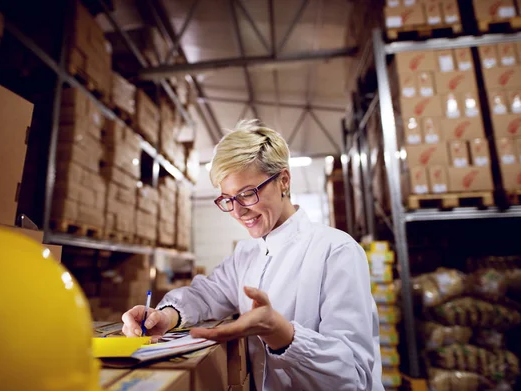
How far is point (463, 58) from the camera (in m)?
3.635
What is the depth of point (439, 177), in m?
3.402
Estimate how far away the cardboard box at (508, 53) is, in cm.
356.6
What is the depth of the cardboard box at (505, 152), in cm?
338.3
